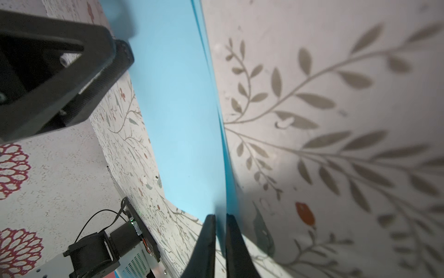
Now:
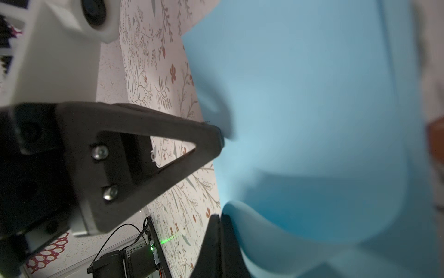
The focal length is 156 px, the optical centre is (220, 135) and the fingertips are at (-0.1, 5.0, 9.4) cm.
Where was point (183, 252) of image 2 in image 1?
[151, 202]
